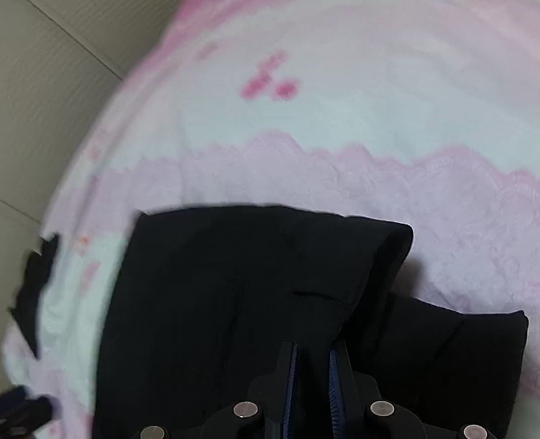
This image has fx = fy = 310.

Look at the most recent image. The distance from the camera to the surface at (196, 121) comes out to 37 cm.
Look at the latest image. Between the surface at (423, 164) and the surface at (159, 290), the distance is 22 cm.
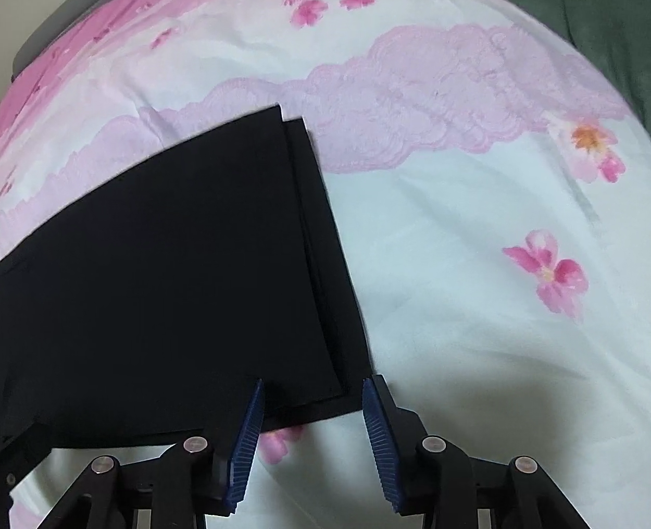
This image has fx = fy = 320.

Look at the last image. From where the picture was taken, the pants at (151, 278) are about 16 cm away.
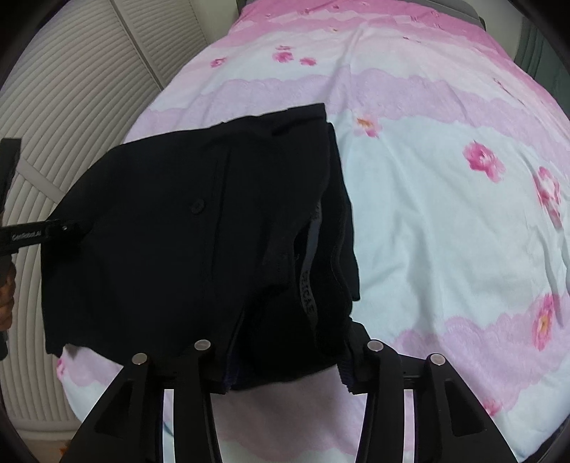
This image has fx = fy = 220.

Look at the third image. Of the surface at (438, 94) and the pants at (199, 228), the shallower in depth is the pants at (199, 228).
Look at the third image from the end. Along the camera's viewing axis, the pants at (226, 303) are 19 cm out.
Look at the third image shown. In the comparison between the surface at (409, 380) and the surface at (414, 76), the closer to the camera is the surface at (409, 380).
